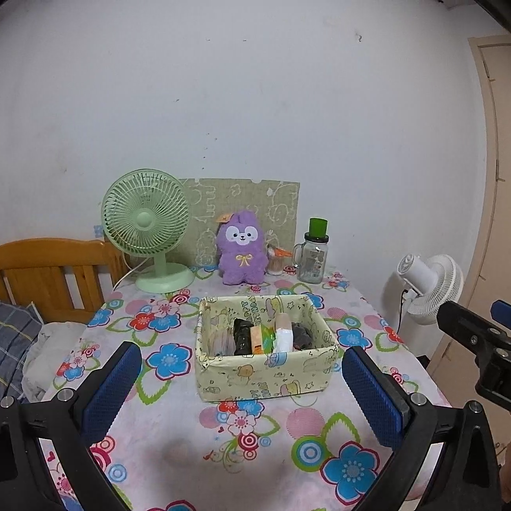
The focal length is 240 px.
- Does moving the green desk fan to the image centre require increasing its x-coordinate?
A) yes B) no
- A
- Facing the camera, which way do I nudge the green desk fan so it gets nearer the purple plush toy, my right or left?
A) right B) left
- B
